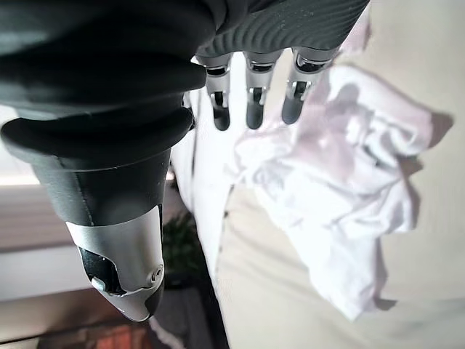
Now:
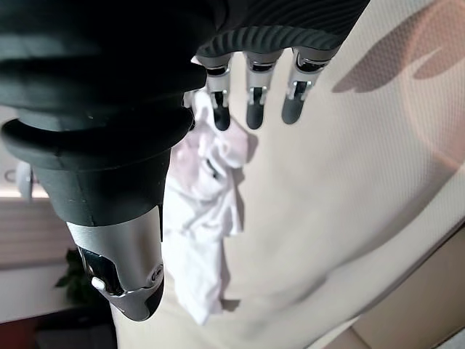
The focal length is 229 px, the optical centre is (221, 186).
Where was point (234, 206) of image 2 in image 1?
[407, 200]
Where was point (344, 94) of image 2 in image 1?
out of view
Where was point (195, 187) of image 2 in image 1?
[353, 179]
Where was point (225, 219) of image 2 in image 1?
[394, 215]
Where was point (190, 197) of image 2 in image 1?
[344, 190]
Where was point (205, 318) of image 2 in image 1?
[357, 315]
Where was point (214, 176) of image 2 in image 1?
[377, 165]
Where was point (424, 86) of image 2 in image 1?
out of view
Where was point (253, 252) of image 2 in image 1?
[428, 252]
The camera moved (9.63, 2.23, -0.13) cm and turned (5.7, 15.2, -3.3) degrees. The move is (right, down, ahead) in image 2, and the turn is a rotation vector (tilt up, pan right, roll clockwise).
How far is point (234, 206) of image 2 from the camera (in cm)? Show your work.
In image 1: (407, 200)
Lens distortion: small
With the camera's turn undone = (407, 200) rotated by (-5.7, -15.2, 3.3) degrees = (322, 227)
Disparity in x = 322 − 234 = 88 px
Pixels from centre = 322 − 221 = 101 px
Depth = (focal length × move right − pixels from centre × move ahead) / disparity = (229 × 9.63 − 101 × (-0.13)) / 88 = (2205.27 − (-13.13)) / 88 = 2218.4 / 88 = 25.2 cm
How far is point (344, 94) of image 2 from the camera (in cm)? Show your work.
In image 1: out of view, so can't triangulate
Depth by eye ≈ 19.1 cm
